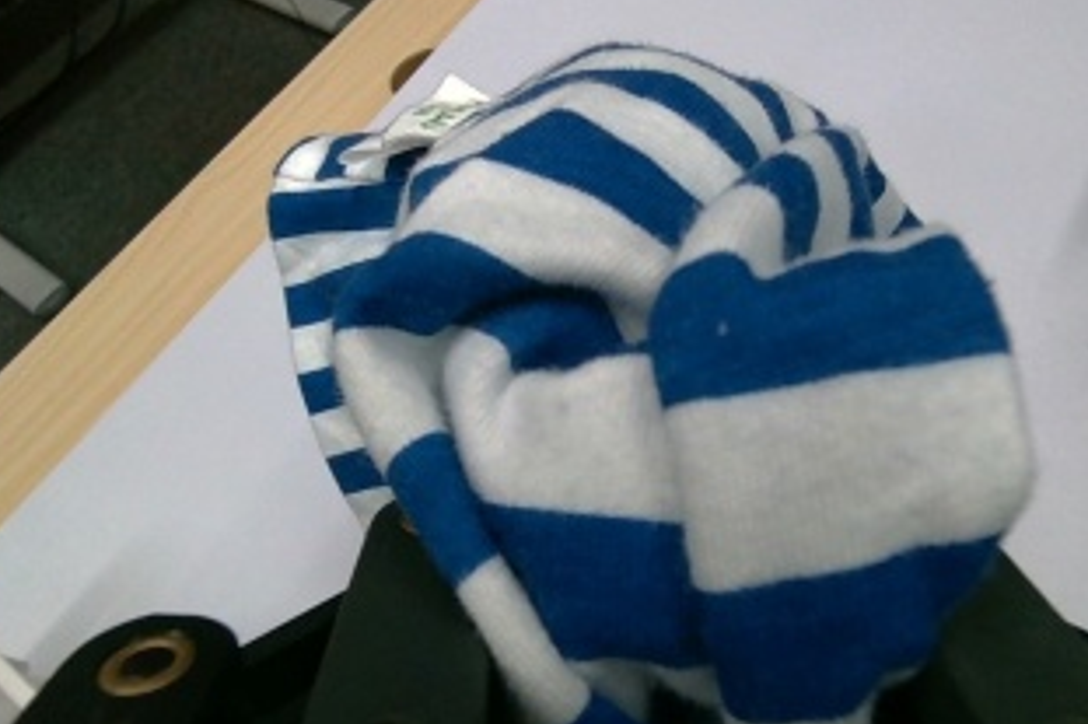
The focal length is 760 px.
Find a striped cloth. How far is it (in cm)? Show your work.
Pixel: (739, 561)
Edges: (415, 521), (1001, 331)
Size in pixels = √((1001 - 415)² + (521 - 331)²) = 616 px
Actual size ≈ 5.0 cm
Distance = focal length · actual size / size in pixels = 760 · 5.0 / 616 = 6.2 cm
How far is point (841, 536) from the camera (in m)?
0.055
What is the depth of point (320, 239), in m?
0.112
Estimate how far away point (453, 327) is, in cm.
7.1
